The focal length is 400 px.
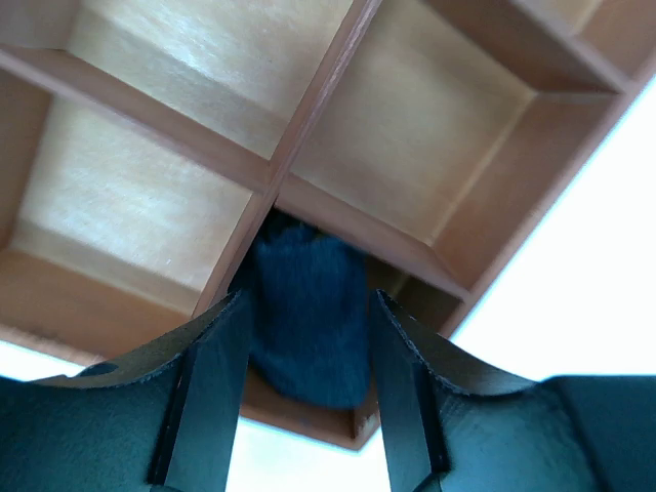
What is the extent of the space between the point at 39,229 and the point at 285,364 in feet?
0.38

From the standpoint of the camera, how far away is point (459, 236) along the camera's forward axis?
171mm

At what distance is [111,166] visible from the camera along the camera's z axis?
158 millimetres

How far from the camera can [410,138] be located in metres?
0.17

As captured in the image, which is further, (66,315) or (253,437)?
(253,437)

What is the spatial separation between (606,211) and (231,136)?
18.1 cm

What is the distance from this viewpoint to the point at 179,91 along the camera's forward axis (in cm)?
14.9

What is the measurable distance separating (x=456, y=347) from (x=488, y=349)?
14.7cm

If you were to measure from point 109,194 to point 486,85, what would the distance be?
15.9cm

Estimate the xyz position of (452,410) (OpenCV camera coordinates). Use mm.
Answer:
(17, 22, 53)

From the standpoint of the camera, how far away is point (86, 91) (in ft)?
0.36

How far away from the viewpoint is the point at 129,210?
0.544ft

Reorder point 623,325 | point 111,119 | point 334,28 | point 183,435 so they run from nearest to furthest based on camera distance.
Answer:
point 183,435 → point 111,119 → point 334,28 → point 623,325

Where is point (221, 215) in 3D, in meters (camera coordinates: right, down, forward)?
(-0.045, -0.014, 0.171)

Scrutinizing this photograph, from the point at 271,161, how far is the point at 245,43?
4.3 centimetres

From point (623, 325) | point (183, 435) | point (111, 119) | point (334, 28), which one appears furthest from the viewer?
point (623, 325)

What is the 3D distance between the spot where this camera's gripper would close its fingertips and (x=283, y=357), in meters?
0.03

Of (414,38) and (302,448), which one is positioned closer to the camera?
(414,38)

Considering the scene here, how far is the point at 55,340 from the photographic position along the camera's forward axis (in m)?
0.14

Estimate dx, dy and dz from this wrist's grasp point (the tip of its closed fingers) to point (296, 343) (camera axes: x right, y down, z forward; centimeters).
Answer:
(-0.5, 1.8, 0.1)

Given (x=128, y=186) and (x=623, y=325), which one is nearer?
(x=128, y=186)

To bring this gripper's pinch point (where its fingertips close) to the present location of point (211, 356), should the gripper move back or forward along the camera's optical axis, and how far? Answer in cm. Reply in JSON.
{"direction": "back", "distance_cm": 5.1}

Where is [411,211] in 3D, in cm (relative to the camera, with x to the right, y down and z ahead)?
(3.8, -1.7, 18.0)

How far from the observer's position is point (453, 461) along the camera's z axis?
0.06m

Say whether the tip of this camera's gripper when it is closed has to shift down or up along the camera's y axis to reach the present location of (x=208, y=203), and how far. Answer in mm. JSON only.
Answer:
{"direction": "up", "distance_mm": 37}

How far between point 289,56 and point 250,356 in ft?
0.39

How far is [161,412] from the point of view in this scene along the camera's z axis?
69 mm
